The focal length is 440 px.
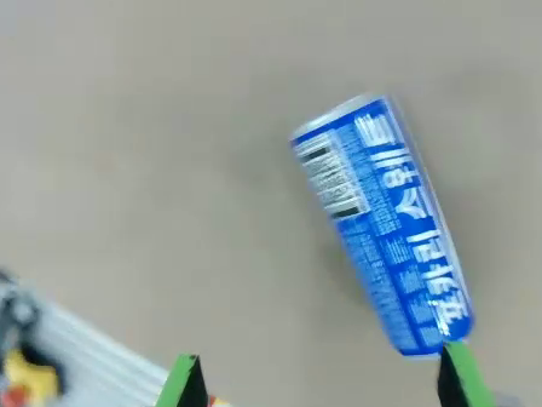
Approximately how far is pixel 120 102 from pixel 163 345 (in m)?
0.188

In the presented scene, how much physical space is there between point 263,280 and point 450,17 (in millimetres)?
196

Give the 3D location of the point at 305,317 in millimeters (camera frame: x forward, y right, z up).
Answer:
(279, 23, -75)

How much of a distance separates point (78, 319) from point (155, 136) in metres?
0.189

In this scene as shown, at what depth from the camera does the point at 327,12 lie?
0.223 m

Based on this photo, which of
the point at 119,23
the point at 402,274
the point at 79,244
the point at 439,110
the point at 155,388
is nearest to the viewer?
the point at 402,274

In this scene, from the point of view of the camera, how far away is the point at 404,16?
0.694 ft

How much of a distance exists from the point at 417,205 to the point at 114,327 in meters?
0.267

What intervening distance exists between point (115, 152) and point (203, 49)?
0.318ft

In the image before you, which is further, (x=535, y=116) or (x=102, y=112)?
(x=102, y=112)

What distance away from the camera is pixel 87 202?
12.20 inches

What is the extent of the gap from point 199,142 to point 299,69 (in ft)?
0.255

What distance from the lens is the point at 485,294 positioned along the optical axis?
0.238m

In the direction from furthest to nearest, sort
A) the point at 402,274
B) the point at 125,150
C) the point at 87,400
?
the point at 87,400
the point at 125,150
the point at 402,274

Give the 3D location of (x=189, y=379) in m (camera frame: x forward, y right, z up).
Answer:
(0.118, -0.024, -0.051)

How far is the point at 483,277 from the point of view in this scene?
23.6cm

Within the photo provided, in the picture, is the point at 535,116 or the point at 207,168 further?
the point at 207,168

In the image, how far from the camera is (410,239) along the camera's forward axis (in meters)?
0.194

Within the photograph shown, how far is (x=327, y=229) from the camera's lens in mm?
258

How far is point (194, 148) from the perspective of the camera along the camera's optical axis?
0.888 feet

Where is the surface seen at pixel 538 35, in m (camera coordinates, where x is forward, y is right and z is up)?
(0.191, 0.143, 0.092)

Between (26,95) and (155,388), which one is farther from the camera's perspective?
(155,388)

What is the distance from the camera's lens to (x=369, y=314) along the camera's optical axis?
265 millimetres
